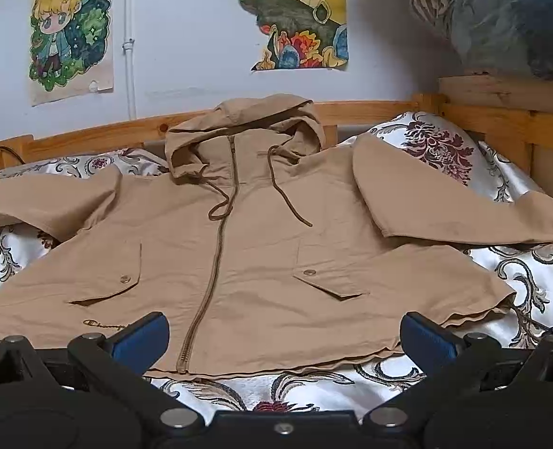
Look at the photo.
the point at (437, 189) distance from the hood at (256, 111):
39 cm
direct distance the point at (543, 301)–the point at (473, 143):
44 cm
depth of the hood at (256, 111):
70 cm
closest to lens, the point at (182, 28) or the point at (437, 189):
The point at (437, 189)
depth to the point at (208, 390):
26 cm
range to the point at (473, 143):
60 cm
